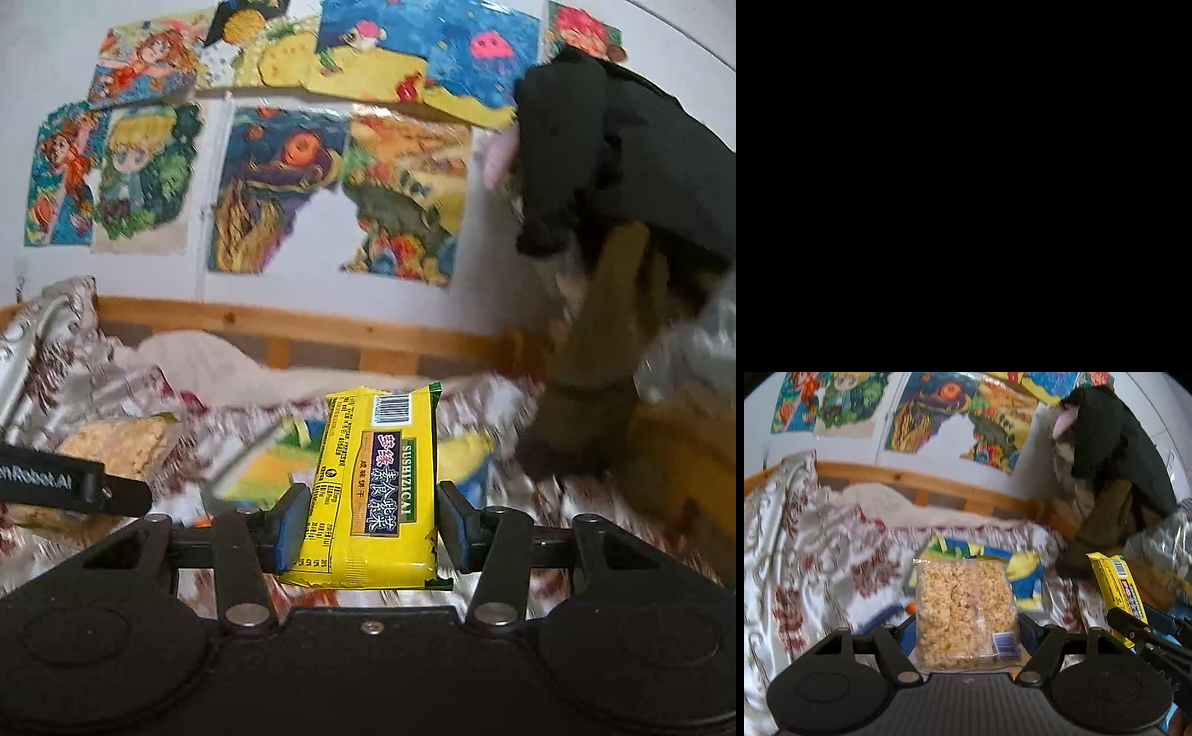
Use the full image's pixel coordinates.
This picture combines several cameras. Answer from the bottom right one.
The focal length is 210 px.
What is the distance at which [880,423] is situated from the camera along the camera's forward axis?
56.7cm

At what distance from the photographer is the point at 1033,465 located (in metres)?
0.803

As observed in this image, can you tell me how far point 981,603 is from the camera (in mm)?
143

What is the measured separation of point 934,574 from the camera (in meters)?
0.156

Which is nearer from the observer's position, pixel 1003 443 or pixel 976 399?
pixel 976 399

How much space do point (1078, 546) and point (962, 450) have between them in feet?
1.792

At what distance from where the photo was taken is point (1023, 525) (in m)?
0.771

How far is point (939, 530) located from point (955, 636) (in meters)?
0.576

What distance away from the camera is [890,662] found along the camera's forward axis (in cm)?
6.7

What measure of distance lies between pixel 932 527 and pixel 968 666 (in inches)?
23.62

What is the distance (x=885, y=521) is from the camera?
637 millimetres

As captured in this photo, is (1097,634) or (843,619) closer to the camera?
(1097,634)

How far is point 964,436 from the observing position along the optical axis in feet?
2.223

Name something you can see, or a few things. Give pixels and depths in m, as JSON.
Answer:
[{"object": "bed", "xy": [813, 568], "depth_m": 0.342}]

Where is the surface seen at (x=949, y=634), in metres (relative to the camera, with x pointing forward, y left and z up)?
(0.126, 0.013, -0.043)

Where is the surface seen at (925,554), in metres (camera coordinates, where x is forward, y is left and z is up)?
(0.607, 0.132, 0.036)

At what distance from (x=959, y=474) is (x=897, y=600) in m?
0.557
